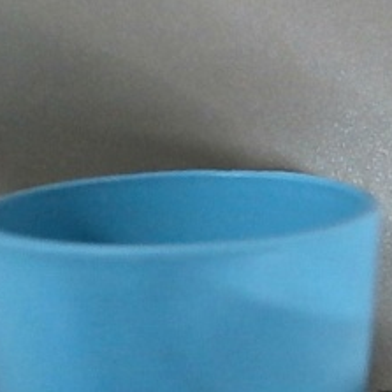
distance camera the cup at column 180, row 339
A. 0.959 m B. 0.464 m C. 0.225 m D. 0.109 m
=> D.
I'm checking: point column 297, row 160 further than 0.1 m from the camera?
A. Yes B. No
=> A.
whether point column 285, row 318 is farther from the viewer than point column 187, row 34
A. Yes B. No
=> B.
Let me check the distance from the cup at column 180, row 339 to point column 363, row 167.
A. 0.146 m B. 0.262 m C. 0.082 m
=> C.
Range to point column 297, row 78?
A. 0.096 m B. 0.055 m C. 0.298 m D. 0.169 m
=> D.
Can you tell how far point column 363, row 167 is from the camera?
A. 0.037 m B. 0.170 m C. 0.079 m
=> B.
